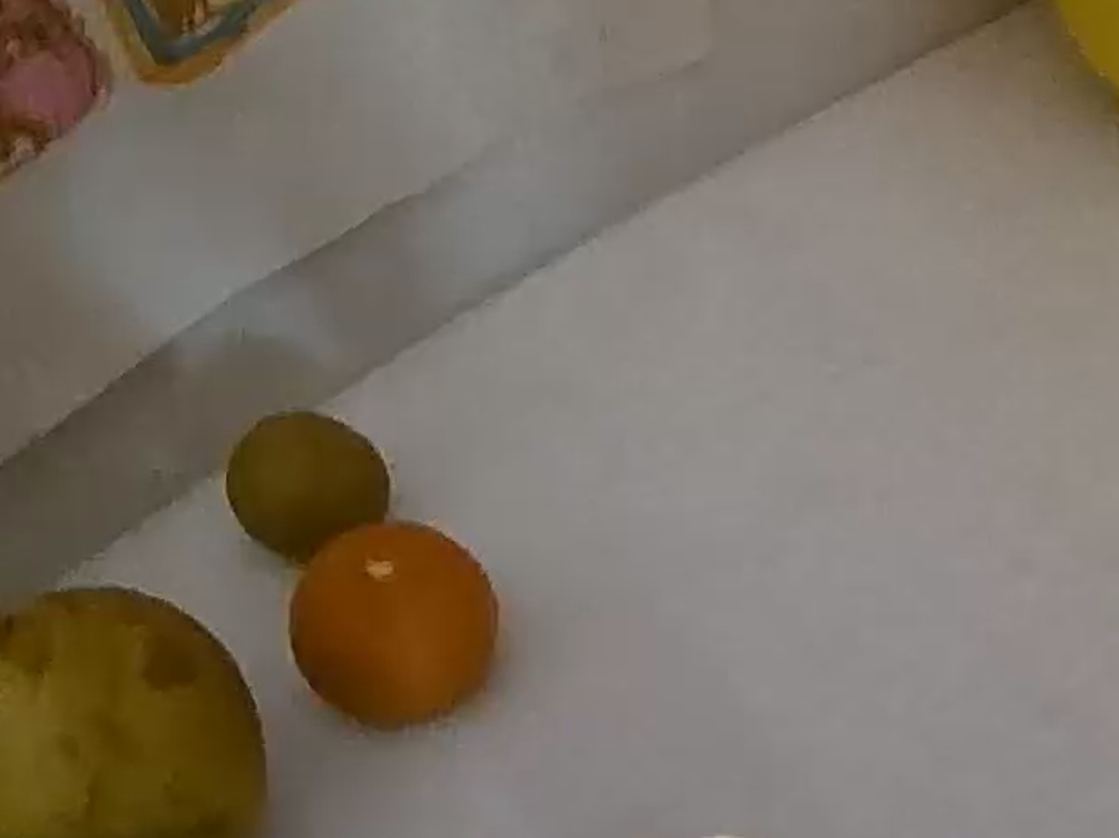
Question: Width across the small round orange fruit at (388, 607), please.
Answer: 33 mm.

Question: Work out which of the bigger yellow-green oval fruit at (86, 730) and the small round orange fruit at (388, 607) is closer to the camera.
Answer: The bigger yellow-green oval fruit.

